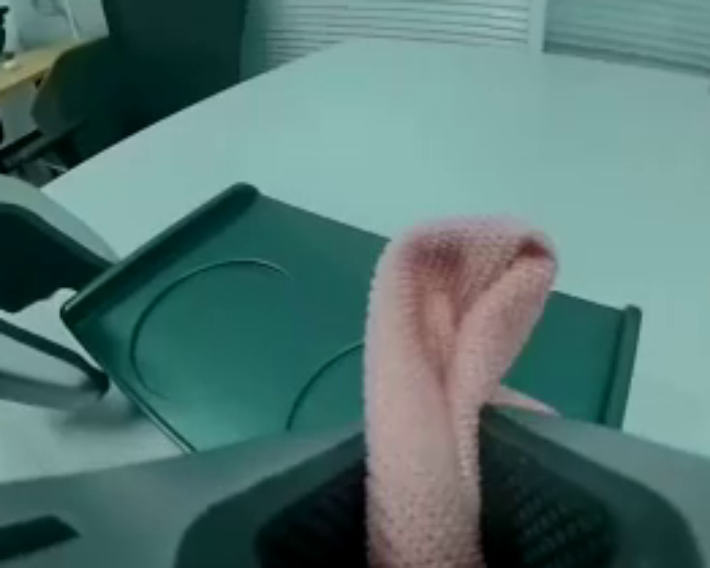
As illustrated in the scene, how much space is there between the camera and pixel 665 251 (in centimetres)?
25.3

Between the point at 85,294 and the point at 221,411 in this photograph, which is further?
the point at 85,294

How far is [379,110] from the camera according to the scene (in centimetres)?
51.0

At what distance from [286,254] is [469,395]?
0.14m

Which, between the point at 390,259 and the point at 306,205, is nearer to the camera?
the point at 390,259

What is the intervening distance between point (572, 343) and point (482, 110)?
0.41 m

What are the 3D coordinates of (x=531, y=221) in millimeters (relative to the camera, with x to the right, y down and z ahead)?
(140, -47, 304)

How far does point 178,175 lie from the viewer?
44.9 cm

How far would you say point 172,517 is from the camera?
58 mm

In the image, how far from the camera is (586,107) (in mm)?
445

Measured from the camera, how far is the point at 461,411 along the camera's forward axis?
0.308ft

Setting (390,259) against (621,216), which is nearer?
(390,259)

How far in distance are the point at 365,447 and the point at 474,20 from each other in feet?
2.83

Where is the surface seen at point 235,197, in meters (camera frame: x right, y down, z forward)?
(-0.075, -0.052, 0.255)

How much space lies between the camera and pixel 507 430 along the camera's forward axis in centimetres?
8.6

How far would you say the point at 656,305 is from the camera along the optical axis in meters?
0.22

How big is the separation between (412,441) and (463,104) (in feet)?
1.66

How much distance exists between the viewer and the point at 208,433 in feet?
0.51

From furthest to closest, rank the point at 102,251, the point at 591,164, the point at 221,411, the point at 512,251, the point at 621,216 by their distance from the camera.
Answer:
the point at 591,164
the point at 621,216
the point at 102,251
the point at 221,411
the point at 512,251

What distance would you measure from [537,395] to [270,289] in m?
0.13

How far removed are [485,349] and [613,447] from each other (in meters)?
0.04

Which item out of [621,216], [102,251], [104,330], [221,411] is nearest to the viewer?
[221,411]

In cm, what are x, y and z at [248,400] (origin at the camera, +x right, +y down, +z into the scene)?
(-4.1, 4.5, 16.3)
